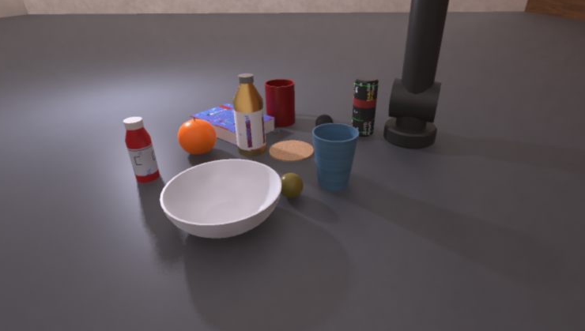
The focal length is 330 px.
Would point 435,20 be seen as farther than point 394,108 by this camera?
No

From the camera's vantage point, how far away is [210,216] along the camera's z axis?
525 millimetres

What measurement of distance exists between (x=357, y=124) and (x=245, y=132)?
0.872 ft

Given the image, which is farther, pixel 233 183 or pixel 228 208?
pixel 233 183

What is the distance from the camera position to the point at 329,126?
0.591 m

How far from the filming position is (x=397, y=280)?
411mm

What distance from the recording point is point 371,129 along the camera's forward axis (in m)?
0.775

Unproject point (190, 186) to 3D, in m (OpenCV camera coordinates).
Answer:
(-0.168, 0.035, 0.552)

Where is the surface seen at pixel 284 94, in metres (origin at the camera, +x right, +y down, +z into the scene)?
(-0.020, -0.173, 0.802)

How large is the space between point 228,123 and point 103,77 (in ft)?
2.713

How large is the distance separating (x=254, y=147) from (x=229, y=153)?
0.062m

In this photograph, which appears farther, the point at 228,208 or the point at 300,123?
the point at 300,123

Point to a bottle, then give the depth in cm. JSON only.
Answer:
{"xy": [249, 118], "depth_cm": 66.5}

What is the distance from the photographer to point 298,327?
360 millimetres

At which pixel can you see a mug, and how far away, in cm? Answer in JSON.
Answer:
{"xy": [281, 101], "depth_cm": 80.9}

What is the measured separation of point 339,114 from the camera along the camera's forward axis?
0.912m

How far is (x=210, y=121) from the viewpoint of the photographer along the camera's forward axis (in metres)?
0.800

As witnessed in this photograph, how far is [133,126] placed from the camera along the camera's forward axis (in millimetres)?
577

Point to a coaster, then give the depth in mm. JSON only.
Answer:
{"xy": [291, 151], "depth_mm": 716}

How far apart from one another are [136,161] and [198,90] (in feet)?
1.948
